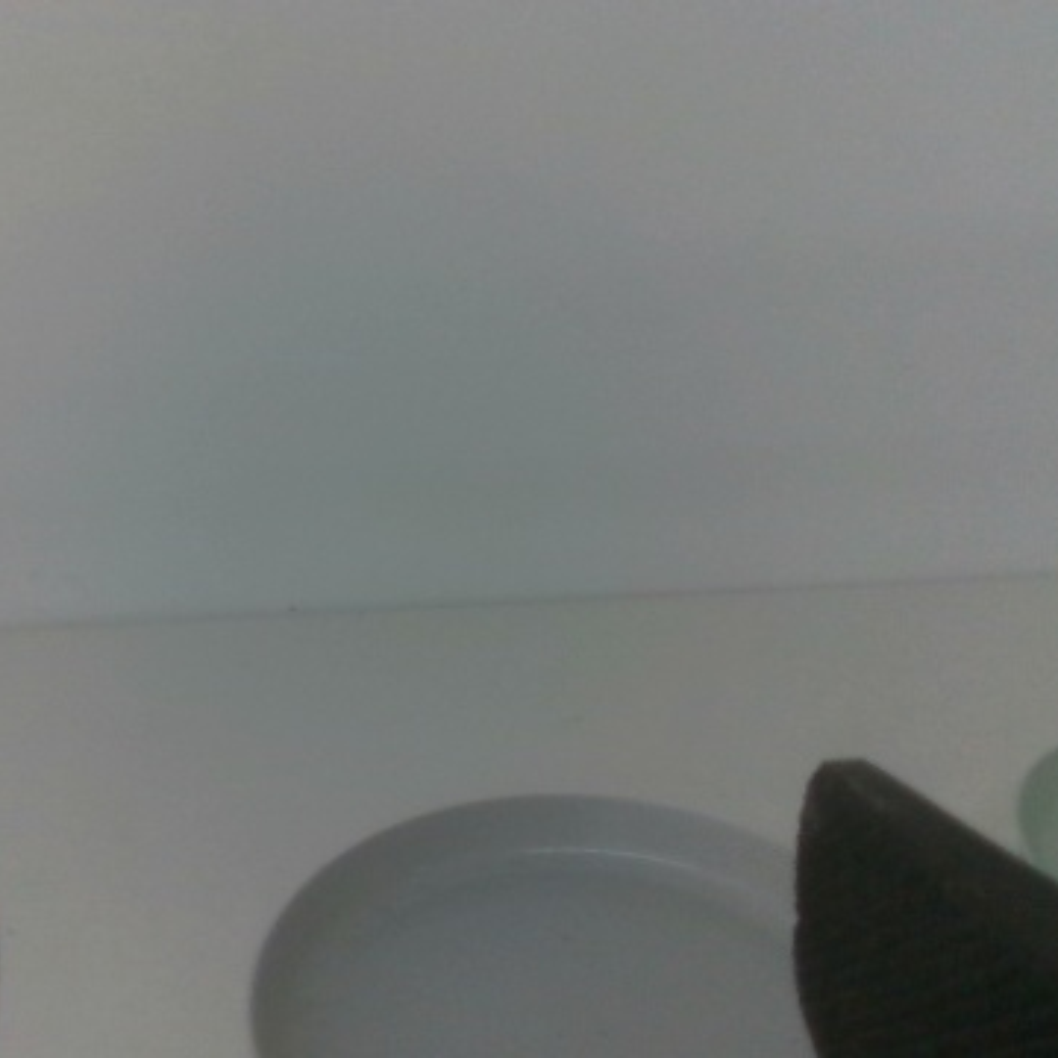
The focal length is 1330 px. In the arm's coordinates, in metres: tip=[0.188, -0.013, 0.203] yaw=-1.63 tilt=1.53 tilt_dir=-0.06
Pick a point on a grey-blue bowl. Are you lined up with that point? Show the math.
Grey-blue bowl: pixel (542, 941)
Where the gripper would land if it went straight down: below the image
Gap right in the image ~ 0.054 m
Gap up in the image ~ 0.240 m
Image right, in the arm's axes = (cos(yaw), sin(yaw)) = (cos(-1.63), sin(-1.63)) = (-0.059, -0.998)
Image up, in the arm's axes = (-sin(yaw), cos(yaw)) = (0.998, -0.059)
Move = gap right * image right + gap up * image up = 0.054 * (-0.059, -0.998) + 0.240 * (0.998, -0.059) = (0.236, -0.068) m
Goal = tip + move = (0.188, -0.013) + (0.236, -0.068) = (0.424, -0.081) m
Length of the move = sqrt(0.236**2 + (-0.068)**2) = 0.246 m
Lined up (within 0.02 m)? 0.246 >= 0.02, so no
